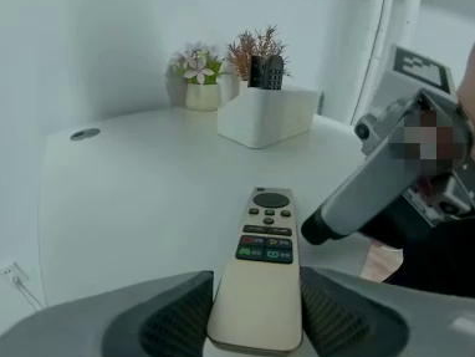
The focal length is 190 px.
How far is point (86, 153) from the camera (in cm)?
26.0
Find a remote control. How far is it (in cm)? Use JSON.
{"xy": [261, 266], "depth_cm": 10.1}
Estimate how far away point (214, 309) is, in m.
0.079
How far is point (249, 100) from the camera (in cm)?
29.9
